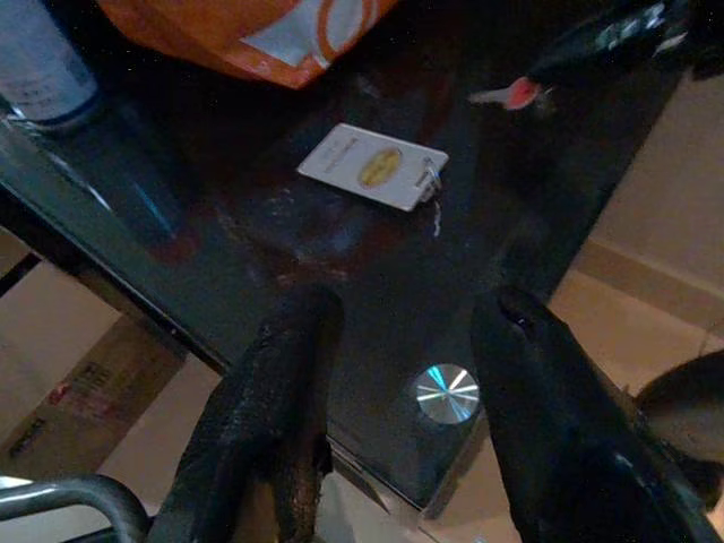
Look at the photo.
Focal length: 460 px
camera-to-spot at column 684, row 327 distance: 34.0 inches
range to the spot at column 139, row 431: 33.9 inches
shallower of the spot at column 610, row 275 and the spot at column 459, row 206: the spot at column 459, row 206
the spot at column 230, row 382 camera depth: 2.7 inches
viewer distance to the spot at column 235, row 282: 10.4 inches
